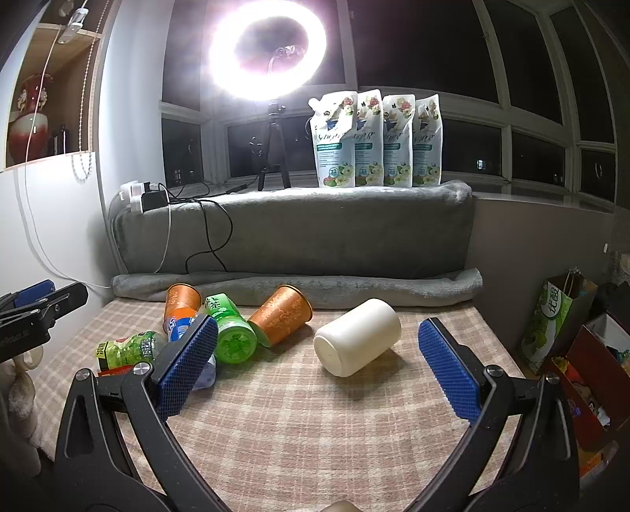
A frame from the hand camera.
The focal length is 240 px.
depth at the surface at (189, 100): 87 centimetres
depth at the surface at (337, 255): 45 centimetres
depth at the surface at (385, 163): 50 centimetres
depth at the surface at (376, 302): 31 centimetres
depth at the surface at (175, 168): 89 centimetres
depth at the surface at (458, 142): 103 centimetres
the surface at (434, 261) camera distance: 43 centimetres
